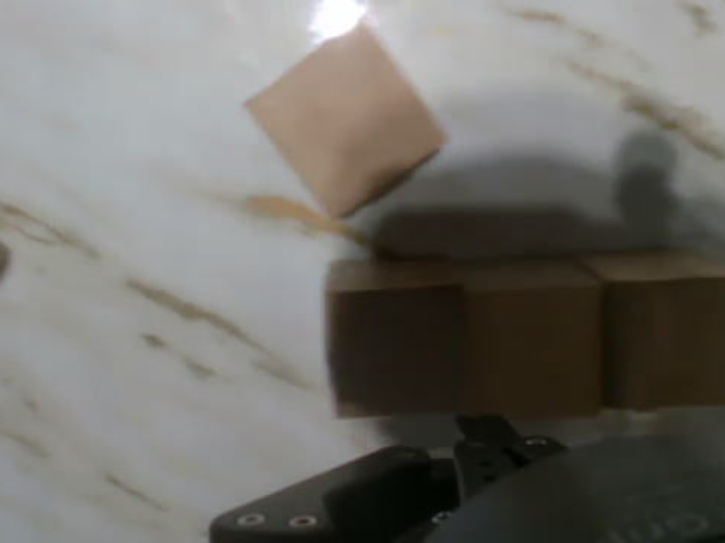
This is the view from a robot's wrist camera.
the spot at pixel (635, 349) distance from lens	290 mm
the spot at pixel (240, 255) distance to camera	342 mm
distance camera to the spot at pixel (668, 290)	283 mm
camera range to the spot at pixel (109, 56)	321 mm
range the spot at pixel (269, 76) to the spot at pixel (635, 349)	205 mm
